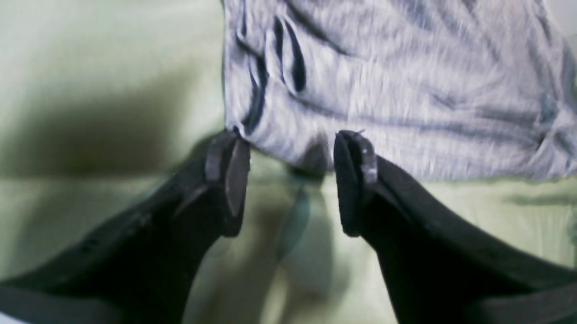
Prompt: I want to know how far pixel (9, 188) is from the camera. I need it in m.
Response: 0.083 metres.

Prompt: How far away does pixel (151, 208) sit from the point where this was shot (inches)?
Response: 2.6 inches.

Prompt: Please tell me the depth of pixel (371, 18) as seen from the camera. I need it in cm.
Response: 14.8 centimetres.

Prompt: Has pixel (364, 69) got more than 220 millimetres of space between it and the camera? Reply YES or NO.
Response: NO.

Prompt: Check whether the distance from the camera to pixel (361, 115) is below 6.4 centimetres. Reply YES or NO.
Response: NO.

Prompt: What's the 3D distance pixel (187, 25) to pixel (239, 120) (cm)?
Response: 4.8 centimetres.

